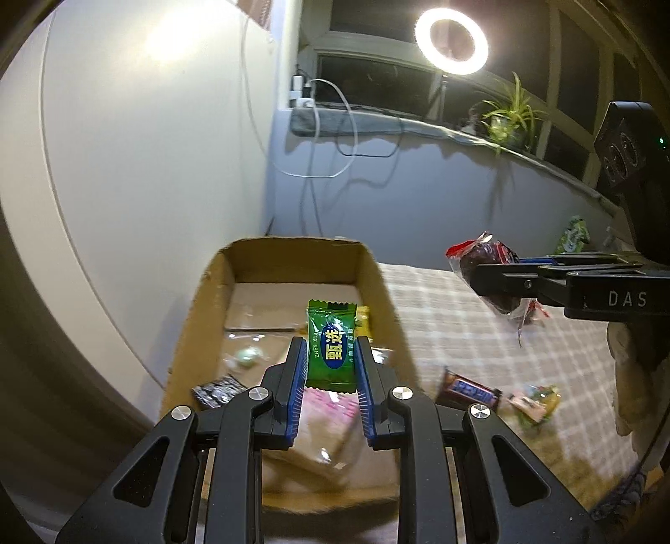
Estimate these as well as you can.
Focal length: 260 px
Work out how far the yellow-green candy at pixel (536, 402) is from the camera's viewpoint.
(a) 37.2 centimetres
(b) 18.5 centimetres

b

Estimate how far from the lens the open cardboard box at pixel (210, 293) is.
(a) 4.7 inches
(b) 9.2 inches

b

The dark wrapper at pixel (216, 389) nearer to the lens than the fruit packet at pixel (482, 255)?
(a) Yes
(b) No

b

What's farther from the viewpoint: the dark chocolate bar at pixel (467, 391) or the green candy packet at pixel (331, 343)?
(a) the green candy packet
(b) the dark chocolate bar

b

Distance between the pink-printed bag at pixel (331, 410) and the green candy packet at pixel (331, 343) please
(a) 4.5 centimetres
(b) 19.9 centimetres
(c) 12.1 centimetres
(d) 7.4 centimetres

d

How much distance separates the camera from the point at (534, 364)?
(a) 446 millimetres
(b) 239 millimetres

b

